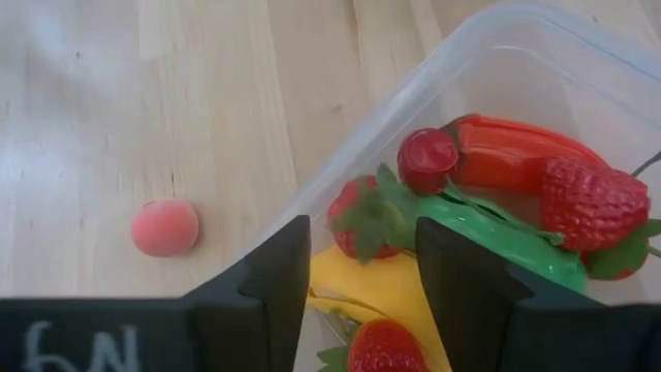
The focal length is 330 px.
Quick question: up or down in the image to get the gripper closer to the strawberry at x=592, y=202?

up

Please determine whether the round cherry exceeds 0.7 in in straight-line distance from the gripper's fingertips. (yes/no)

Yes.

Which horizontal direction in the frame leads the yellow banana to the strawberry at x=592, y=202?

right

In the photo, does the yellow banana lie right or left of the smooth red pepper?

left

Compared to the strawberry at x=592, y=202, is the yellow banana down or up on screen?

down

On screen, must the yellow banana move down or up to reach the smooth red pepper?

up

